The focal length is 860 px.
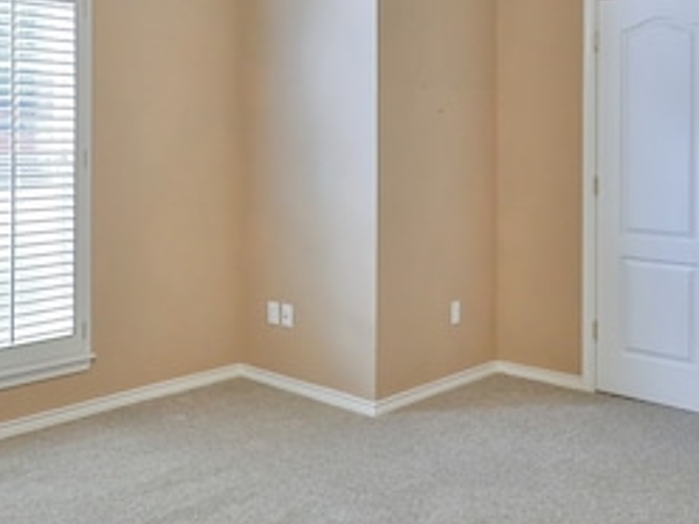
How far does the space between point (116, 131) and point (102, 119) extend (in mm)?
101

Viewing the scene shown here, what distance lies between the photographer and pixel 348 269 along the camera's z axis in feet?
14.5

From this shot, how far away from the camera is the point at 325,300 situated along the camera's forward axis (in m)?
4.53

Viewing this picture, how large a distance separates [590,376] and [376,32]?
2168mm

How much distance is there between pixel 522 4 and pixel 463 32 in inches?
16.8

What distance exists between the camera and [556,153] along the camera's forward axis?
4918 millimetres

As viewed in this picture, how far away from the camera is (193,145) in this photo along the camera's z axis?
447cm

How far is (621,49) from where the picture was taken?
15.1 feet

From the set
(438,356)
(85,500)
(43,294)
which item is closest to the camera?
(85,500)

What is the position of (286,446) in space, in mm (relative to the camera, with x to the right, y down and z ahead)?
(-300, 782, 3915)

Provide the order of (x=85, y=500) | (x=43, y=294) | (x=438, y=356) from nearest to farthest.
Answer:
(x=85, y=500)
(x=43, y=294)
(x=438, y=356)

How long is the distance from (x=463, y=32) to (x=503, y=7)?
15.3 inches

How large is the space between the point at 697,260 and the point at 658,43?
1086 millimetres

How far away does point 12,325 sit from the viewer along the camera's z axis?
12.1 ft

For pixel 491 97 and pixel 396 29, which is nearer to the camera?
pixel 396 29

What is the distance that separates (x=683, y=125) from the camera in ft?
14.8

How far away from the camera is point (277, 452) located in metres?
3.84

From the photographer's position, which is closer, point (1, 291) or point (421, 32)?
point (1, 291)

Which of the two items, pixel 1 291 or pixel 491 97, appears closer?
pixel 1 291

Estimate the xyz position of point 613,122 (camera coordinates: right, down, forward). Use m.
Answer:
(1.35, -0.75, 4.70)

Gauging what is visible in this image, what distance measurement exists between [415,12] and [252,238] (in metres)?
1.51

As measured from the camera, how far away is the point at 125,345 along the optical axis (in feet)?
14.0

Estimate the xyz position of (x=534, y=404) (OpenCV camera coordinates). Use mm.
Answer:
(889, 679, 4701)
